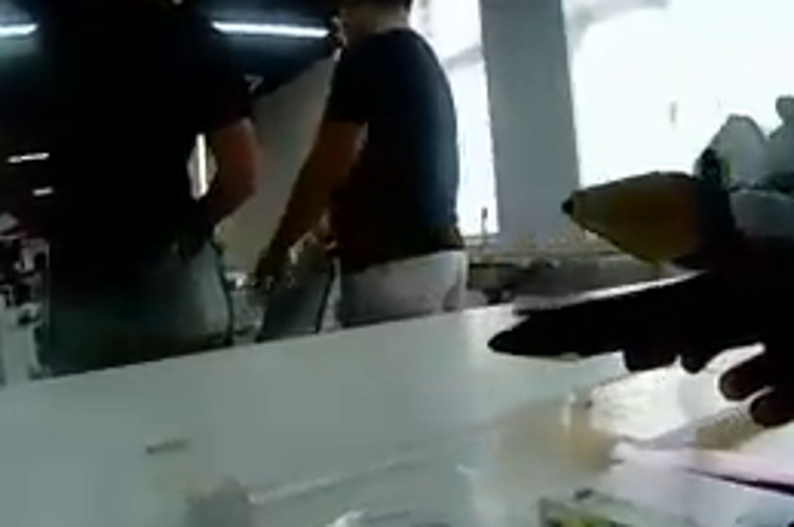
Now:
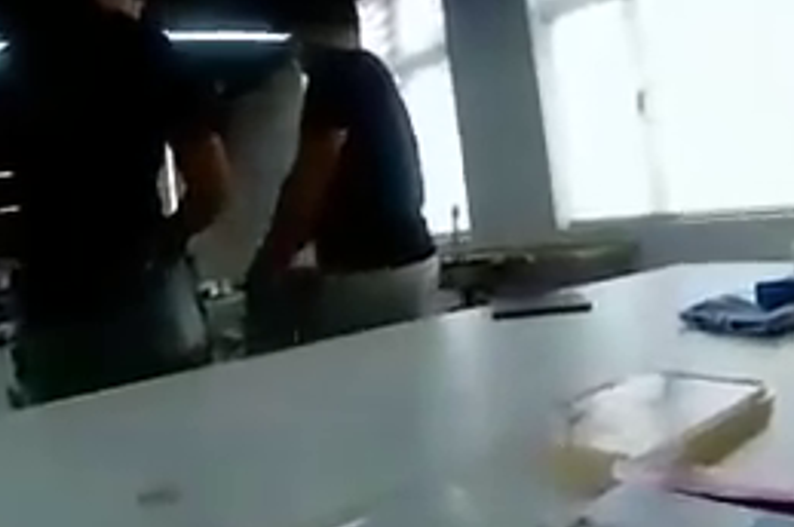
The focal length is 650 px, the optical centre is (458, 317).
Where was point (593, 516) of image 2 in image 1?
[596, 488]
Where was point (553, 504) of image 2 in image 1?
[557, 478]
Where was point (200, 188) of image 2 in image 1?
[230, 172]
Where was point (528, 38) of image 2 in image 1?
[564, 44]
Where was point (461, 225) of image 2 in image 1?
[489, 227]
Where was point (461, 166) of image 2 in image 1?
[492, 169]
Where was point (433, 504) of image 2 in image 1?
[441, 477]
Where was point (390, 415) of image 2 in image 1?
[405, 396]
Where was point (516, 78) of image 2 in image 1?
[550, 83]
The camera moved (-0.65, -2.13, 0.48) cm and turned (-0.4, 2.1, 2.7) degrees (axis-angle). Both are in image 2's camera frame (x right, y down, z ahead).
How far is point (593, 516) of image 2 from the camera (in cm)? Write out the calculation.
In image 1: (596, 488)
Lens distortion: too large to triangulate
Estimated depth ≈ 33.7 cm
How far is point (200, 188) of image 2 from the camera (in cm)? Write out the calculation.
In image 1: (230, 172)
Lens distortion: too large to triangulate
Estimated depth ≈ 117.0 cm
